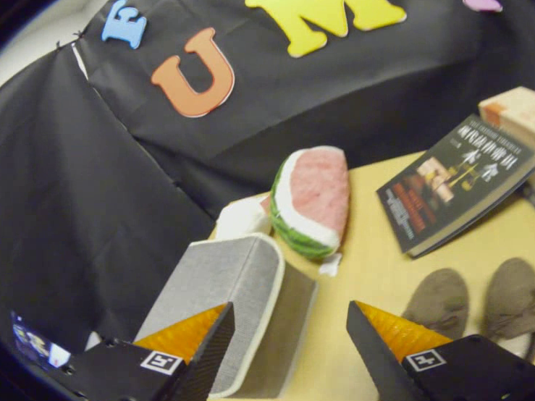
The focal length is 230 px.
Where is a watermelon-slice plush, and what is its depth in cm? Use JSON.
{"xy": [308, 207], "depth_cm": 39.3}
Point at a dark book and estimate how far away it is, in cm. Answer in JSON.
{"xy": [475, 166], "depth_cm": 27.8}
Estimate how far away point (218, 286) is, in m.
0.257
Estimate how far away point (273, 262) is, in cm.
29.1
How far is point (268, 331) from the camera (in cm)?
24.9
